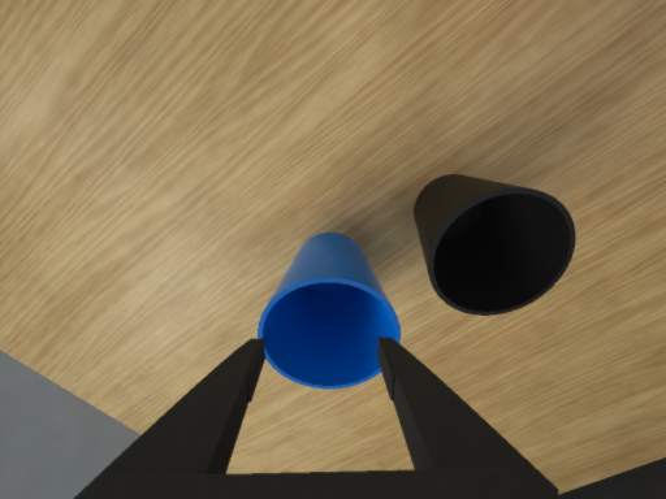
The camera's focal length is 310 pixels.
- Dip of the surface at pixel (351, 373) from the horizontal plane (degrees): 82
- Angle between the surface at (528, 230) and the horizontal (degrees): 82
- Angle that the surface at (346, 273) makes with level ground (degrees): 83
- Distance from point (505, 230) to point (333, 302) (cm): 14.3
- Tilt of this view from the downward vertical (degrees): 26
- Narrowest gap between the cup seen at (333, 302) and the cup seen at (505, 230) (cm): 2.6
